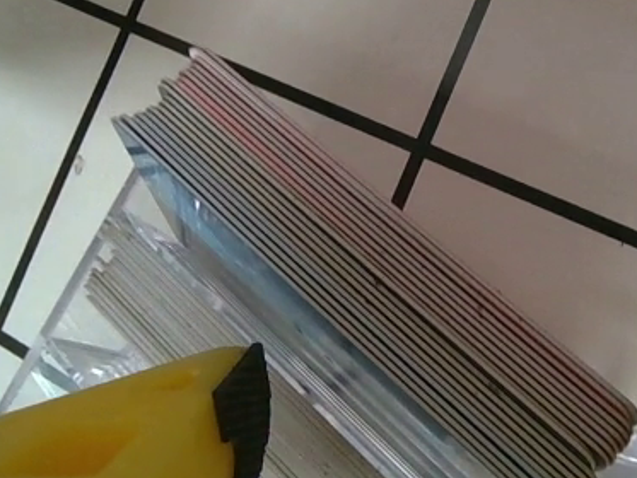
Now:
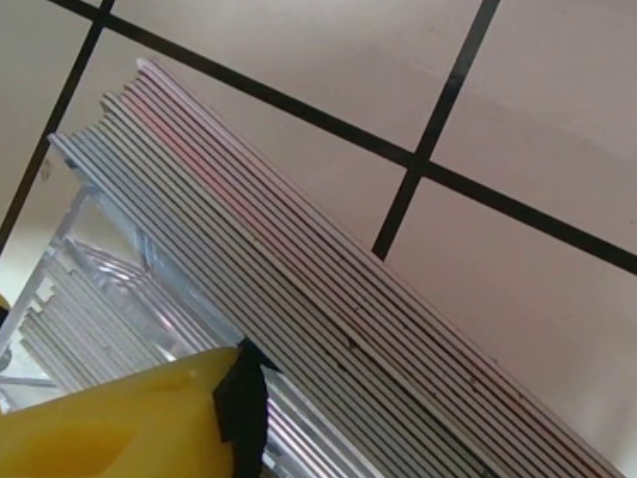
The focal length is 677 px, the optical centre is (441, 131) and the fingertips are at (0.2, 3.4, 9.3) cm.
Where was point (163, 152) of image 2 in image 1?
[215, 127]
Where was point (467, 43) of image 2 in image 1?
[460, 42]
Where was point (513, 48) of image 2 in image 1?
[502, 45]
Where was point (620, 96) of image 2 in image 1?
[601, 85]
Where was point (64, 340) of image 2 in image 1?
[124, 294]
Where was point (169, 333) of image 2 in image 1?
[213, 292]
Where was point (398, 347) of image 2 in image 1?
[417, 283]
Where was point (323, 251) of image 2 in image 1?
[353, 206]
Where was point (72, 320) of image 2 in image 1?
[131, 277]
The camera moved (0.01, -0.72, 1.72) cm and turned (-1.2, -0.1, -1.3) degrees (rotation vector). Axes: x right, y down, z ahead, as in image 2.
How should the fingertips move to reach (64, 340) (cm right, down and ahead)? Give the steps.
Same point in image 1: (124, 294)
Lens distortion: small
Corrected for the turn = (124, 294) rotated by (1.2, 0.1, 1.3) degrees = (123, 272)
Parallax in y = 272 - 340 = -68 px
Pixels from centre = 272 - 131 = 141 px
Depth = (focal length * move down - pixels from centre * move ahead) / parallax = (677 * (-0.72) - 141 * 1.72) / (-68) = (-487.44 - 242.52) / (-68) = -729.96 / (-68) = 10.7 cm
Right of the camera = (x - centre x) * depth / focal length = (64 - 441) * 10.7 / 677 = -6.0 cm
Down from the camera = (y - centre y) * depth / focal length = (340 - 131) * 10.7 / 677 = 3.3 cm
From the fingertips = (right, down, depth) - fingertips = (-6.0, 3.3, 10.7) - (0.2, 3.4, 9.3) = (-6.2, -0.1, 1.4) cm
Between the fingers? no
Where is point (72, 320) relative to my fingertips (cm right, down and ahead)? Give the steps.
Same point in image 1: (131, 277)
Lens distortion: small
Corrected for the turn = (131, 277) rotated by (1.2, 0.1, 1.3) degrees = (131, 255)
Parallax in y = 255 - 320 = -65 px
Pixels from centre = 255 - 131 = 124 px
Depth = (focal length * move down - pixels from centre * move ahead) / parallax = (677 * (-0.72) - 124 * 1.72) / (-65) = (-487.44 - 213.28) / (-65) = -700.72 / (-65) = 10.8 cm
Right of the camera = (x - centre x) * depth / focal length = (72 - 441) * 10.8 / 677 = -5.9 cm
Down from the camera = (y - centre y) * depth / focal length = (320 - 131) * 10.8 / 677 = 3.0 cm
From the fingertips = (right, down, depth) - fingertips = (-5.9, 3.0, 10.8) - (0.2, 3.4, 9.3) = (-6.1, -0.4, 1.5) cm
Between the fingers? no
